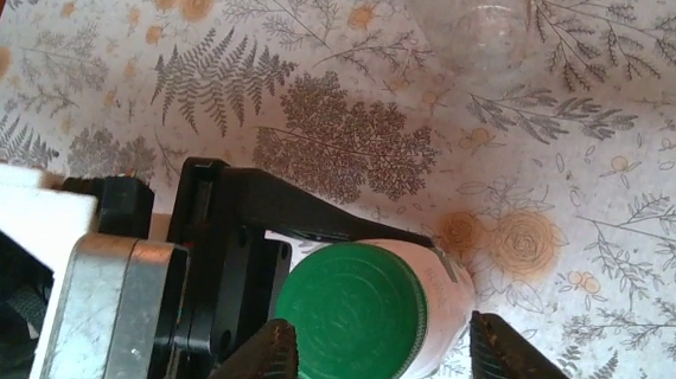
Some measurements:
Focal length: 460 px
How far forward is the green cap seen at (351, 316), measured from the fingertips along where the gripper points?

1.9 cm

